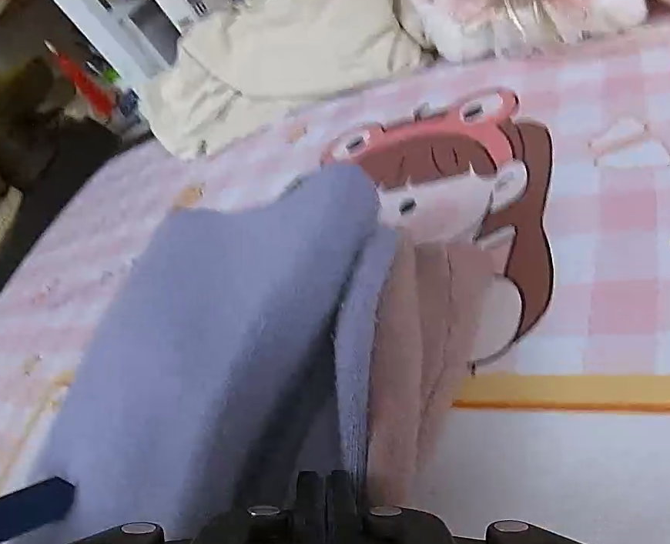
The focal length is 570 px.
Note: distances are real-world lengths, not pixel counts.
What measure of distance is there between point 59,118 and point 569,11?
77.7cm

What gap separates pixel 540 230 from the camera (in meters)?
0.24

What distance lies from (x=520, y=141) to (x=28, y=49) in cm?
91.1

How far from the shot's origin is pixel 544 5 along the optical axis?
1.067 feet

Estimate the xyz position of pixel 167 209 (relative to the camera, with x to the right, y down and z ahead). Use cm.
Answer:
(-14.9, -5.8, 50.1)

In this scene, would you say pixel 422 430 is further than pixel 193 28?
No

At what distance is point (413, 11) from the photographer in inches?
16.40

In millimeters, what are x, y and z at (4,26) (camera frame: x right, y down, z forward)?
(-588, -469, 856)

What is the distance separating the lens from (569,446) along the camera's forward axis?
0.555ft

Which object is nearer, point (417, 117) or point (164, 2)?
point (417, 117)

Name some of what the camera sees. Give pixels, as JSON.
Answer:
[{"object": "purple garment", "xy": [211, 343]}]

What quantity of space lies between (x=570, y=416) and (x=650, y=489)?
0.04 m

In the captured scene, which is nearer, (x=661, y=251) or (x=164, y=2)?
(x=661, y=251)

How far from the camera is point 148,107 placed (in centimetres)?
60.6

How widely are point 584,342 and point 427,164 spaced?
165mm

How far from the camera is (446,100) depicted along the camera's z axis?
1.216 feet

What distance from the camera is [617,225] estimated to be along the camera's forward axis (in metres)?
0.22

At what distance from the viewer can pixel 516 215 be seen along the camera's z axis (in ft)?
0.85
